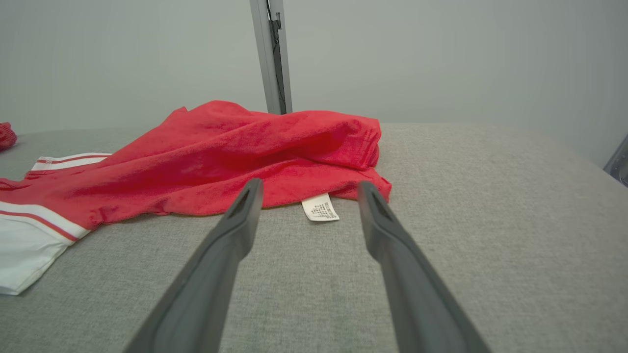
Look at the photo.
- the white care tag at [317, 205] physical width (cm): 2.5
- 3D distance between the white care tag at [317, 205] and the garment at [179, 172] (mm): 133
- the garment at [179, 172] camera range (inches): 8.9
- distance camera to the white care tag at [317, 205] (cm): 21.6
